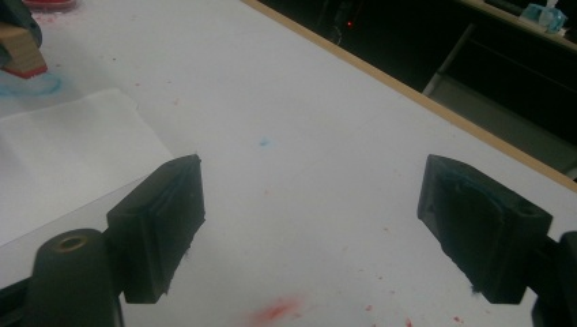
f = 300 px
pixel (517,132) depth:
148cm
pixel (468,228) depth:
8cm
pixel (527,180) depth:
37cm
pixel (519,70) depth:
137cm
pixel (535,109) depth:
140cm
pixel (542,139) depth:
143cm
